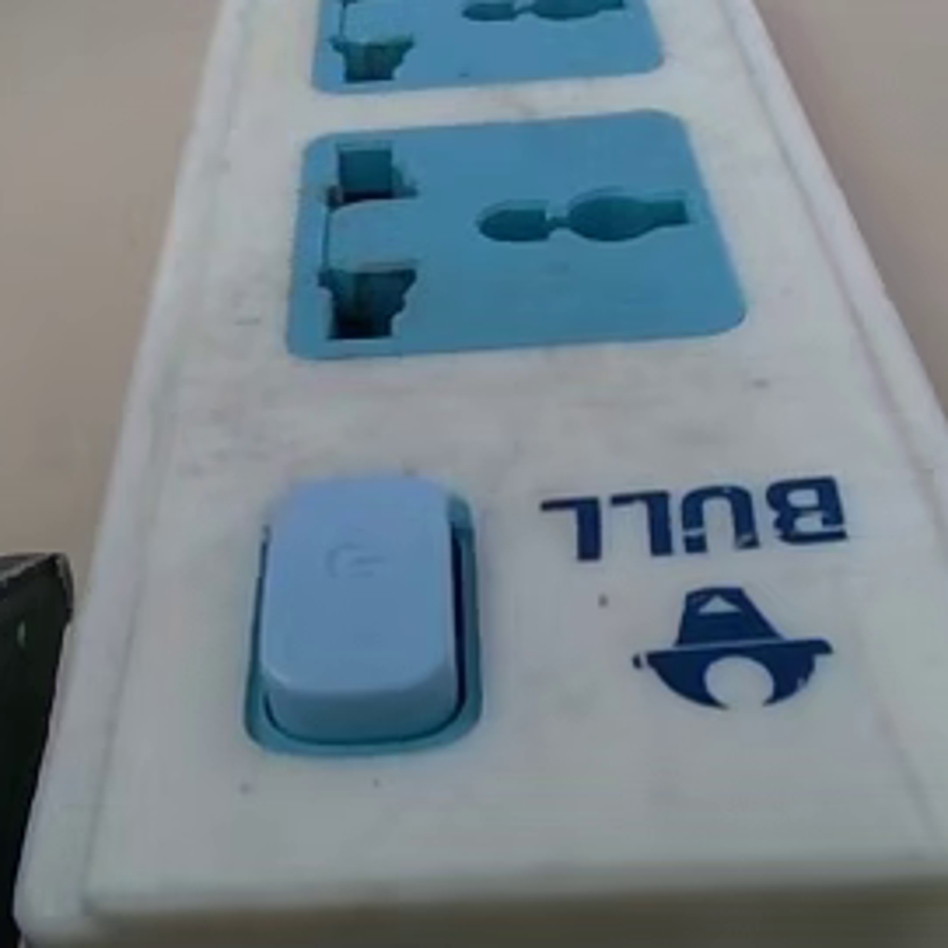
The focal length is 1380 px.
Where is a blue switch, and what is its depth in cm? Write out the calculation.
Location: (365, 641)
Opposite edges: (260, 613), (463, 613)
Size in the image = 463 - 260 = 203 px
Physical size ~ 1.1 cm
Distance from the camera = focal length * physical size / size in the image = 1380 * 1.1 / 203 = 7.5 cm
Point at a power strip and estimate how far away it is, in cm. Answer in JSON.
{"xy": [564, 750], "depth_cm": 7.0}
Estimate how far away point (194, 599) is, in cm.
7.9
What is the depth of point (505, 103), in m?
0.119
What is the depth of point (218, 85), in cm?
12.8
